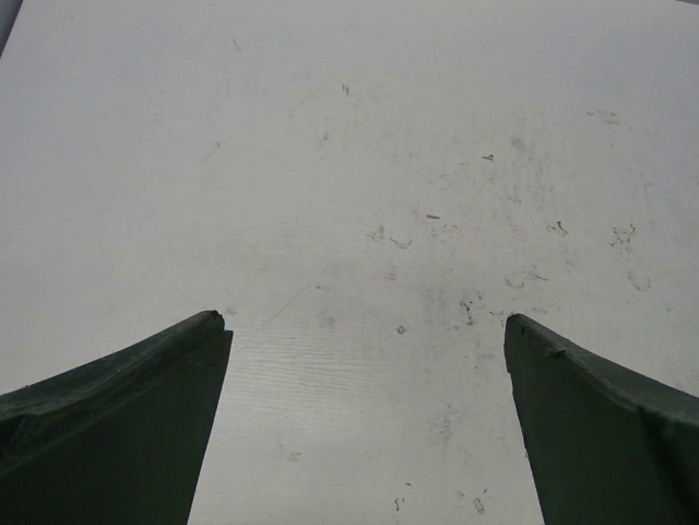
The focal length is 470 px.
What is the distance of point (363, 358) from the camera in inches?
14.79

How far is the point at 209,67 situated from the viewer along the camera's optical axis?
456 mm

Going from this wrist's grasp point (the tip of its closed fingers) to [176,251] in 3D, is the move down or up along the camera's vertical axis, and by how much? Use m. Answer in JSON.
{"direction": "up", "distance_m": 0.028}

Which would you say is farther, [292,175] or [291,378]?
[292,175]

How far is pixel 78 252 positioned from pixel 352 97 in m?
0.28

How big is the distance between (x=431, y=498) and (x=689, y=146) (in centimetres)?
46.2

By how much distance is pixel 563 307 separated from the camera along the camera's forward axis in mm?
410

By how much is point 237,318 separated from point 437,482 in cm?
19.8

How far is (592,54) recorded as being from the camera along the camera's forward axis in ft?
1.72

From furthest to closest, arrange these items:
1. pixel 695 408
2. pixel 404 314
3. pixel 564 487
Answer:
pixel 404 314
pixel 564 487
pixel 695 408

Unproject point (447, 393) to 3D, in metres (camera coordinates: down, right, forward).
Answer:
(0.105, 0.079, 0.373)

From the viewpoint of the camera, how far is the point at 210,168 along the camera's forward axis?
0.42 metres

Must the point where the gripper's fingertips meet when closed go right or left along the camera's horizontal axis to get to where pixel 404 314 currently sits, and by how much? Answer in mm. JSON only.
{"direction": "right", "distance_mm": 42}

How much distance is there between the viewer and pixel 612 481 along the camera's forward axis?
75mm

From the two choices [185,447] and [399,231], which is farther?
[399,231]

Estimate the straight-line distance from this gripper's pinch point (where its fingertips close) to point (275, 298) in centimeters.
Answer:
24.4

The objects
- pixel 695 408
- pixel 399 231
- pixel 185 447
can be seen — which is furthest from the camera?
pixel 399 231

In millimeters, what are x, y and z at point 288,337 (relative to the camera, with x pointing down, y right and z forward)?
(59, -47, 375)

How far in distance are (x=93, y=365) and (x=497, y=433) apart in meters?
0.34

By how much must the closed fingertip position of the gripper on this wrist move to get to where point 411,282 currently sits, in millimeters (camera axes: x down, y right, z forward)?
(-1, 49, 253)

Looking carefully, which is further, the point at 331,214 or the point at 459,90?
the point at 459,90

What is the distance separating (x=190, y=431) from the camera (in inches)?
4.80

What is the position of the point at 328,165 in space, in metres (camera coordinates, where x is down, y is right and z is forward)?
(-0.088, -0.019, 0.433)

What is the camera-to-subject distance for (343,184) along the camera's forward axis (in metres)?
0.43

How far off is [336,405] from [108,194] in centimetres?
25.3

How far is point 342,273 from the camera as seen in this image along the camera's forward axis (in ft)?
1.31

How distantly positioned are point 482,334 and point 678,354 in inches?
7.45
